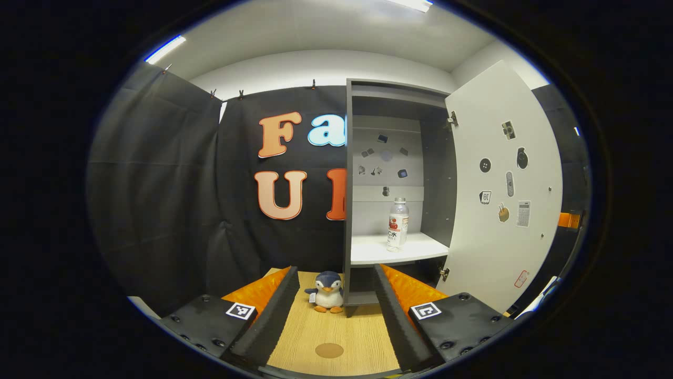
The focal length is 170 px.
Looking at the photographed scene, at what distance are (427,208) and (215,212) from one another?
1157mm

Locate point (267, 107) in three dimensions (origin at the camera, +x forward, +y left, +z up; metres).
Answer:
(0.962, 0.465, 0.665)

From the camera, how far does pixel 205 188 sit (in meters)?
0.786

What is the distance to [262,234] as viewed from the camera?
960 millimetres

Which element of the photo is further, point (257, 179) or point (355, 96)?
point (257, 179)

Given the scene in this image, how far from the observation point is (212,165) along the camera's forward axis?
2.810 feet

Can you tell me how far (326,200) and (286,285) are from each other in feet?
2.642

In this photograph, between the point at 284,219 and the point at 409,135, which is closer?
the point at 409,135

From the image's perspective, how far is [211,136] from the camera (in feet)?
2.775

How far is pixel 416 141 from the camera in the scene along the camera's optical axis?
2.376ft

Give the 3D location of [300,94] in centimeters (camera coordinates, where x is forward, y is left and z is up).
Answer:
(96.4, 23.5, 76.7)

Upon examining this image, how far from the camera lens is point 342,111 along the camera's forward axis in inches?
37.76

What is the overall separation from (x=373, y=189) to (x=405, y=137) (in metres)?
0.339

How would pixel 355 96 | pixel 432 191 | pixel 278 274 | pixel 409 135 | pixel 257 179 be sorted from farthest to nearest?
pixel 257 179, pixel 409 135, pixel 432 191, pixel 355 96, pixel 278 274

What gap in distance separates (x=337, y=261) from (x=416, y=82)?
5.861ft

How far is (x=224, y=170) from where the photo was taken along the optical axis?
90.2 cm

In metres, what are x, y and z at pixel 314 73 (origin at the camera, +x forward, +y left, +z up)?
(0.991, 0.158, 1.040)

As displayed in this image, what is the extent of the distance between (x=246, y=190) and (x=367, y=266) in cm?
84.8

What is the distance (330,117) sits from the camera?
95.1 centimetres

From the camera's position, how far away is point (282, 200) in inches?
36.76

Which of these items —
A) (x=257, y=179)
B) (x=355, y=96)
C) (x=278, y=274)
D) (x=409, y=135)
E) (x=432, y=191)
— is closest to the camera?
(x=278, y=274)

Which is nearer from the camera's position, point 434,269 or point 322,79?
point 434,269
